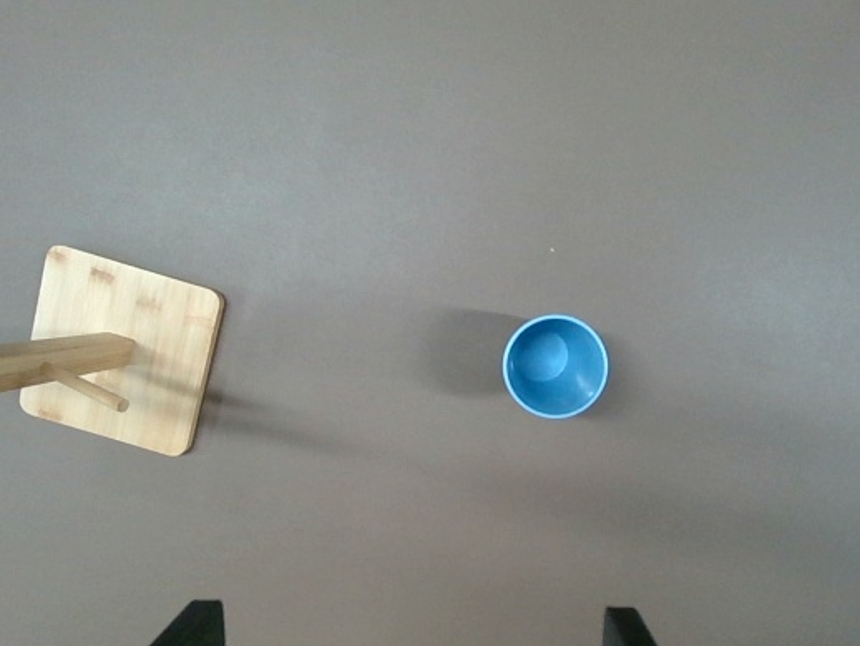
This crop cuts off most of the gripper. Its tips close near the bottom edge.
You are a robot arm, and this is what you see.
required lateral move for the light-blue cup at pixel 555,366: right
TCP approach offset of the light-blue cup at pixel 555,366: 42 cm
